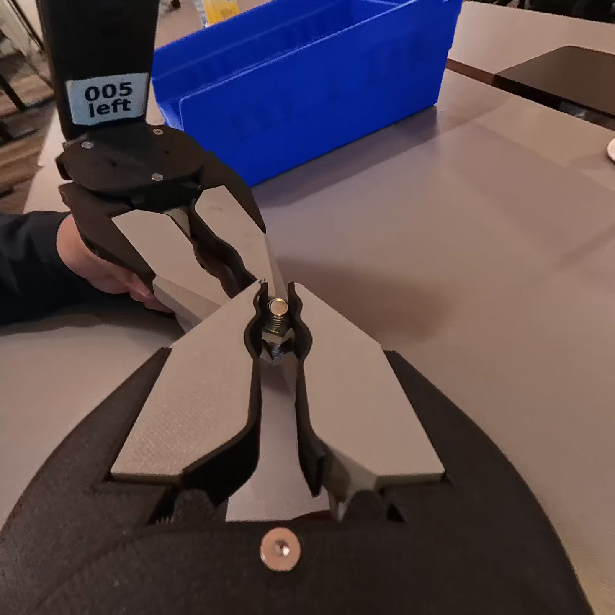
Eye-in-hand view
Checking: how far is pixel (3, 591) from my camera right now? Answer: approximately 43mm
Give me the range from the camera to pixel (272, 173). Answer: approximately 364mm
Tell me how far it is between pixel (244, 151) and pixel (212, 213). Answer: approximately 184mm
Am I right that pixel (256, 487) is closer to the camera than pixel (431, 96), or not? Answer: yes
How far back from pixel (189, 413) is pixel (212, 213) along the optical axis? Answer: approximately 103mm
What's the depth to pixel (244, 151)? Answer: approximately 329mm
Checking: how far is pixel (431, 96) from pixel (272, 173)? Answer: approximately 194mm
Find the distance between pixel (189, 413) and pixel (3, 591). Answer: approximately 38mm
